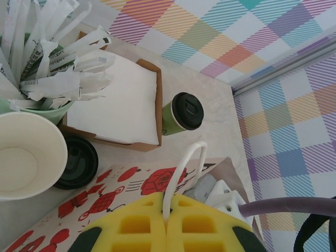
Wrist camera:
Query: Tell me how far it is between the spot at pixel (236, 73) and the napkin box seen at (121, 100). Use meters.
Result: I get 0.526 meters.
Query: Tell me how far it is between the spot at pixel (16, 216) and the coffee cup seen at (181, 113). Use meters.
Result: I get 0.333 meters.
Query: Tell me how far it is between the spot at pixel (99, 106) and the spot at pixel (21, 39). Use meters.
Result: I get 0.185 meters.
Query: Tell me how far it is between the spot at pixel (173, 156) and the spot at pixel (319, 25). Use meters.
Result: I get 0.563 meters.
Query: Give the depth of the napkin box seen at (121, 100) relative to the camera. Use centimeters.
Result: The camera is 44.3 centimeters from the napkin box seen at (121, 100).
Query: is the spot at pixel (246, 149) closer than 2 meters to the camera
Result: yes
